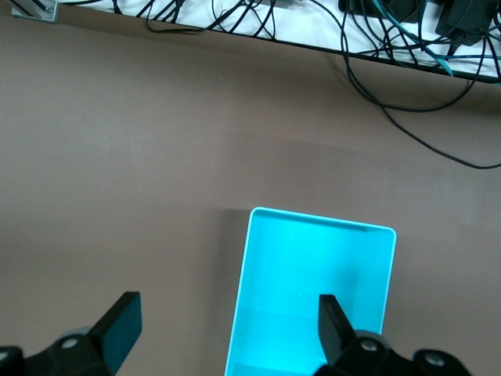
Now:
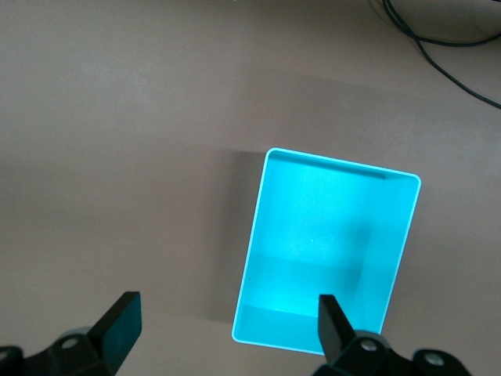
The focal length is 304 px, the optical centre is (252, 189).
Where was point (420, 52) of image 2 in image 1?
[386, 117]
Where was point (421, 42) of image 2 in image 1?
[386, 109]
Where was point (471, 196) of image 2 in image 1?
[449, 245]
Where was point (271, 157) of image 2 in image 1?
[256, 215]
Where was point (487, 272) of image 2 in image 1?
[475, 322]
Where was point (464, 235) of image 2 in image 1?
[447, 284]
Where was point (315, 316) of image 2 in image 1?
[307, 373]
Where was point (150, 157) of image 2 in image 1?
[143, 217]
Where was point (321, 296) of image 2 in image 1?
on the gripper
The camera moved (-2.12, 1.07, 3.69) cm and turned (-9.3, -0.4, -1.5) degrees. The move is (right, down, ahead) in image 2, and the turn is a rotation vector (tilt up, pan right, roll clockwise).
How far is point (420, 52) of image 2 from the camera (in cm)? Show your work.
In image 1: (386, 117)
Lens distortion: small
Without the rotation = (386, 117) rotated by (9.3, 0.4, 1.5) degrees = (398, 66)
Parallax in x = 398 - 420 = -22 px
Pixels from centre = 398 - 252 = 146 px
Depth = (focal length * move right - pixels from centre * move ahead) / parallax = (304 * (-2.12) - 146 * 3.69) / (-22) = (-644.48 - 538.74) / (-22) = -1183.22 / (-22) = 53.8 cm
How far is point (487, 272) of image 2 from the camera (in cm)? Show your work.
In image 1: (475, 322)
Lens distortion: small
Without the rotation = (475, 322) rotated by (9.3, 0.4, 1.5) degrees = (463, 273)
Parallax in x = 463 - 487 = -24 px
Pixels from centre = 463 - 252 = 211 px
Depth = (focal length * move right - pixels from centre * move ahead) / parallax = (304 * (-2.12) - 211 * 3.69) / (-24) = (-644.48 - 778.59) / (-24) = -1423.07 / (-24) = 59.3 cm
